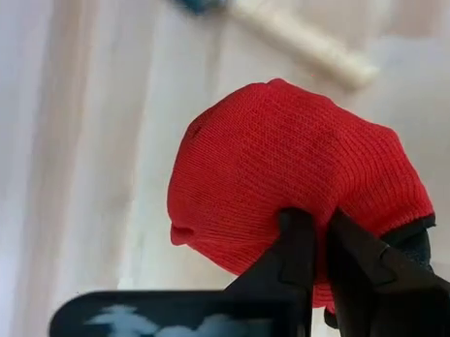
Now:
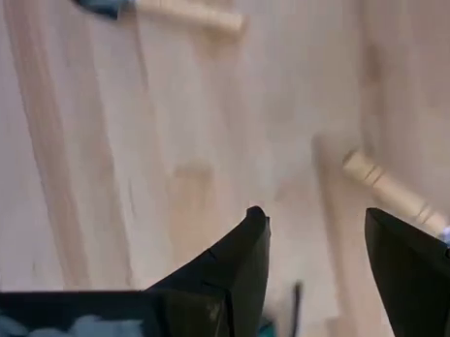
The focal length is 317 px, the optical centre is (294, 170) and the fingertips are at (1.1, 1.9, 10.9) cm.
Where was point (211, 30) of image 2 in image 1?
[321, 68]
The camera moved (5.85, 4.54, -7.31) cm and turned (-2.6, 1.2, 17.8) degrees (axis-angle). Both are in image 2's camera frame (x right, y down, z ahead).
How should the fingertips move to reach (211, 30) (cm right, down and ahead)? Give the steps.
Same point in image 1: (321, 68)
Lens distortion: small
Without the rotation = (321, 68) rotated by (2.6, -1.2, -17.8) degrees = (280, 50)
Shift in x = 280 - 211 = 69 px
Pixels from centre = 280 - 294 = -14 px
Depth = (focal length × move right - pixels from centre × move ahead) / shift = (317 × 5.85 - (-14) × (-7.31)) / 69 = (1854.45 - 102.34) / 69 = 1752.11 / 69 = 25.4 cm
Right of the camera ≈ -6.6 cm
Down from the camera ≈ -11.4 cm
Offset = (right, down, depth) - fingertips = (-6.6, -11.4, 25.4) - (1.1, 1.9, 10.9) = (-7.7, -13.3, 14.5) cm
Between the fingers? no
